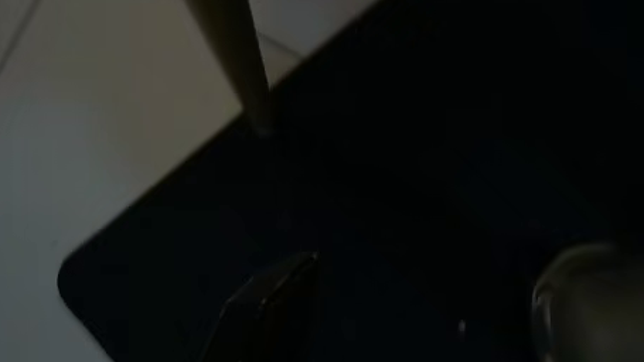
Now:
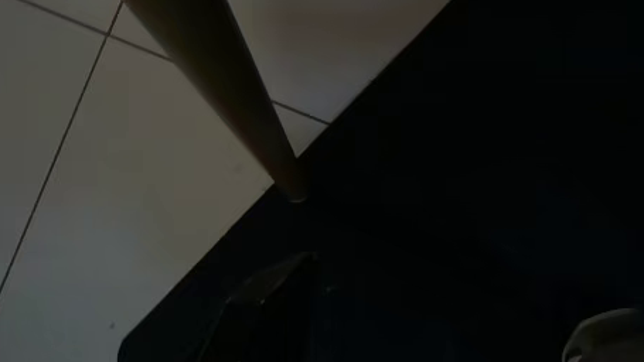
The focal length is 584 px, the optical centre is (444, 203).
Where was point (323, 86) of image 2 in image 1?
[302, 20]
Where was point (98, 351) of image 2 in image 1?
[37, 268]
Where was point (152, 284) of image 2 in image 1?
[102, 204]
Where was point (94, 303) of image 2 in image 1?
[36, 217]
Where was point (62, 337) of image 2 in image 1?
out of view
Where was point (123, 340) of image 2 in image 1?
[65, 260]
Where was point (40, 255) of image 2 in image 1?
out of view
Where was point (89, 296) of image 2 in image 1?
[32, 210]
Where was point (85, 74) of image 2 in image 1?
out of view
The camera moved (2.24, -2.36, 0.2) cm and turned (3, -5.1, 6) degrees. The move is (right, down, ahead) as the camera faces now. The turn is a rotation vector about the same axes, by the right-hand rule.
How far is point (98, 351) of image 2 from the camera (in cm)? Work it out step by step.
Match in image 1: (37, 268)
Lens distortion: small
With the camera's turn undone = (37, 268) rotated by (-3, 5.1, -6) degrees = (117, 332)
Disparity in x = 117 - 98 = 19 px
Pixels from centre = 117 - 444 = -327 px
Depth = (focal length * move right - pixels from centre * move ahead) / disparity = (584 * 2.24 - (-327) * 0.2) / 19 = (1308.16 - (-65.4)) / 19 = 1373.56 / 19 = 72.3 cm
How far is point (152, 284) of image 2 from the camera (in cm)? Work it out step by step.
Match in image 1: (102, 204)
Lens distortion: small
With the camera's turn undone = (102, 204) rotated by (-3, 5.1, -6) degrees = (171, 265)
Disparity in x = 171 - 152 = 19 px
Pixels from centre = 171 - 444 = -273 px
Depth = (focal length * move right - pixels from centre * move ahead) / disparity = (584 * 2.24 - (-273) * 0.2) / 19 = (1308.16 - (-54.6)) / 19 = 1362.76 / 19 = 71.7 cm
